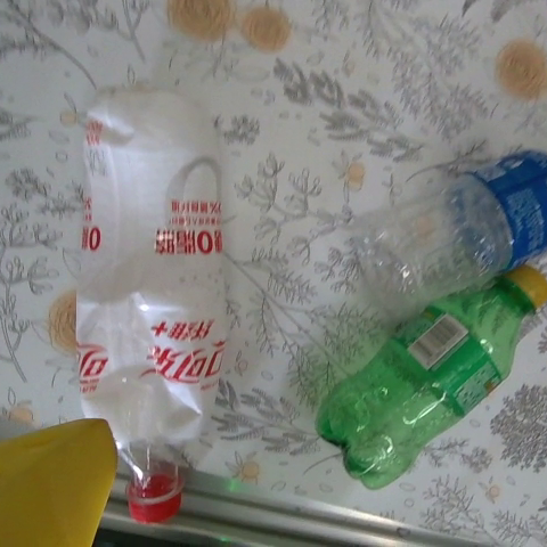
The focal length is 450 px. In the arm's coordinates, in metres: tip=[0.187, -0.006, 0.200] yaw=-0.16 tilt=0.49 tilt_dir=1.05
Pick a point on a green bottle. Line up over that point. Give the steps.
Green bottle: pixel (431, 377)
Going straight down, the gripper lands at: (277, 329)
Gap right in the image ~ 0.078 m
Gap up in the image ~ -0.022 m
Image right, in the arm's axes = (cos(yaw), sin(yaw)) = (cos(-0.16), sin(-0.16)) = (0.987, -0.159)
Image up, in the arm's axes = (-sin(yaw), cos(yaw)) = (0.159, 0.987)
Move = gap right * image right + gap up * image up = 0.078 * (0.987, -0.159) + (-0.022) * (0.159, 0.987) = (0.073, -0.034) m
Target = tip + move = (0.187, -0.006) + (0.073, -0.034) = (0.260, -0.040) m
Length of the move = sqrt(0.073**2 + (-0.034)**2) = 0.081 m
Lined up already (within 0.02 m)? 0.081 >= 0.02, so no
